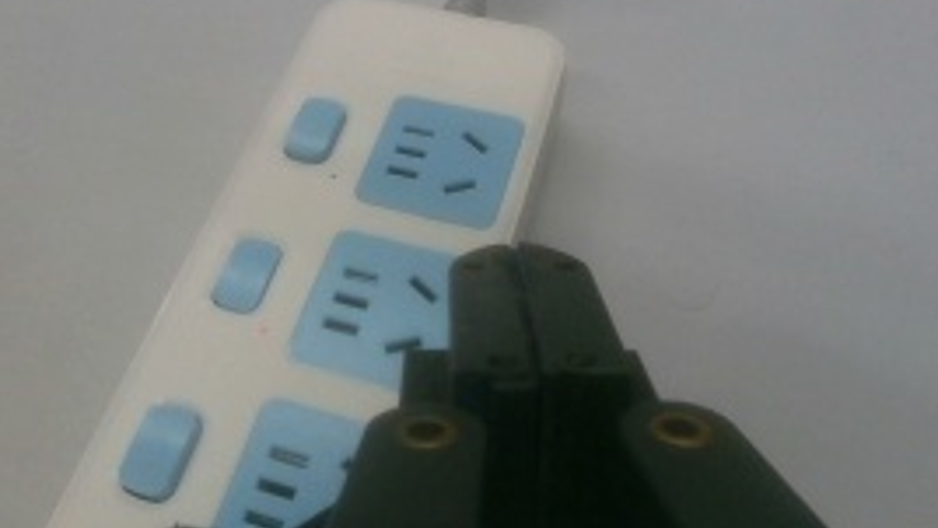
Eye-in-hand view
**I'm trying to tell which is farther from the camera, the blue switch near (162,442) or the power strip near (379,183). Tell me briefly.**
The power strip is further away.

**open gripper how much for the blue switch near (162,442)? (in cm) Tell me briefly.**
Approximately 1.1 centimetres.

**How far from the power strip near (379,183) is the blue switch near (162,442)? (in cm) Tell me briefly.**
They're about 7.5 centimetres apart.

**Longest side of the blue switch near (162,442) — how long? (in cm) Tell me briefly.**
Somewhere around 1.8 centimetres.

